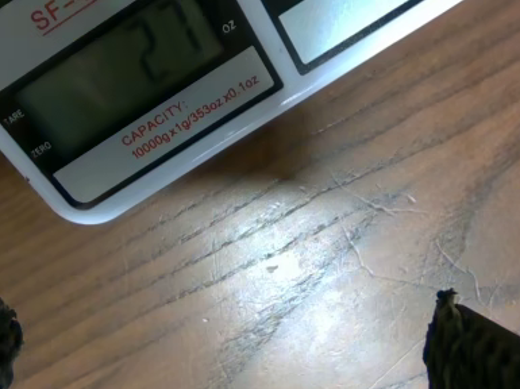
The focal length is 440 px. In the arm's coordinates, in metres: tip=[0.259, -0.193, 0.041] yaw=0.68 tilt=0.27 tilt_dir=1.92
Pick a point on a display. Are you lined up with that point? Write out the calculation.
Display: at (114, 79)
Spot straight below the gripper: (210, 241)
Error right in the image ≈ -0.025 m
Error up in the image ≈ 0.053 m
Image right, in the arm's axes = (cos(yaw), sin(yaw)) = (cos(0.68), sin(0.68)) = (0.778, 0.629)
Image up, in the arm's axes = (-sin(yaw), cos(yaw)) = (-0.629, 0.778)
Move = error right × image right + error up × image up = -0.025 × (0.778, 0.629) + 0.053 × (-0.629, 0.778) = (-0.053, 0.026) m
Target = tip + move = (0.259, -0.193) + (-0.053, 0.026) = (0.206, -0.167) m
Distance to move = √((-0.053)² + 0.026²) = 0.059 m
Lined up (within 0.02 m)? 0.059 ≥ 0.02, so no
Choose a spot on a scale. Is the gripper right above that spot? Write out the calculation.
Scale: at (120, 43)
Spot straight below the gripper: (210, 241)
Error right in the image ≈ -0.024 m
Error up in the image ≈ 0.062 m
Image right, in the arm's axes = (cos(yaw), sin(yaw)) = (cos(0.68), sin(0.68)) = (0.778, 0.629)
Image up, in the arm's axes = (-sin(yaw), cos(yaw)) = (-0.629, 0.778)
Move = error right × image right + error up × image up = -0.024 × (0.778, 0.629) + 0.062 × (-0.629, 0.778) = (-0.058, 0.033) m
Target = tip + move = (0.259, -0.193) + (-0.058, 0.033) = (0.201, -0.160) m
Distance to move = √((-0.058)² + 0.033²) = 0.067 m
Lined up (within 0.02 m)? 0.067 ≥ 0.02, so no
